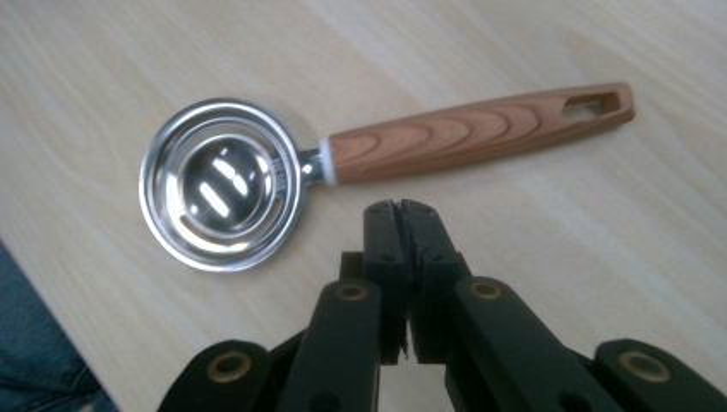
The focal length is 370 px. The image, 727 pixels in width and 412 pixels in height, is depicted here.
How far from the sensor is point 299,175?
0.16 meters

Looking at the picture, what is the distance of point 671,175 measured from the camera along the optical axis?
14.1cm

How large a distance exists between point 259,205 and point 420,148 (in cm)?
7.3

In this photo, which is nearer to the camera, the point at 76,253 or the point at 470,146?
the point at 470,146

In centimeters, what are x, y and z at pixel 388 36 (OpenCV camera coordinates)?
(1.2, -7.6, 16.7)

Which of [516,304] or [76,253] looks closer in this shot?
[516,304]

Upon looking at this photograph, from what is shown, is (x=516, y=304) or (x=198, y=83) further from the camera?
(x=198, y=83)

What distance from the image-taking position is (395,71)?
16.4 centimetres

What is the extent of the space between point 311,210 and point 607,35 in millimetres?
142

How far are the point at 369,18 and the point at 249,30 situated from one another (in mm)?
59

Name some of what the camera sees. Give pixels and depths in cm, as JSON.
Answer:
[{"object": "spoon", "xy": [222, 182], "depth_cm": 16.6}]

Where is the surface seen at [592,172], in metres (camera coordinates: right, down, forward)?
(0.091, -0.014, 0.146)

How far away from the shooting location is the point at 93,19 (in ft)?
0.65

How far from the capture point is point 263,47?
0.584 feet

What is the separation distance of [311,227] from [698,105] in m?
0.16

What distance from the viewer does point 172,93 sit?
0.18 meters

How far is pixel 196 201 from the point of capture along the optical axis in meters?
0.17

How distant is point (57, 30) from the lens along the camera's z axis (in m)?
0.20
